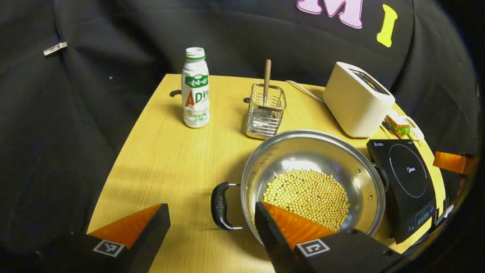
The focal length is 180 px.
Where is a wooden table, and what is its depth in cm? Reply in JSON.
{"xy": [184, 171], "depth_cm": 33.3}
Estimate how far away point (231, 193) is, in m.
0.301
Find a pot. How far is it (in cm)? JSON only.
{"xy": [313, 183], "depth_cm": 30.7}
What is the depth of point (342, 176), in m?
0.298
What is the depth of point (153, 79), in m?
0.693
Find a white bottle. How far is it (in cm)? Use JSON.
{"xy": [195, 88], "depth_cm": 35.2}
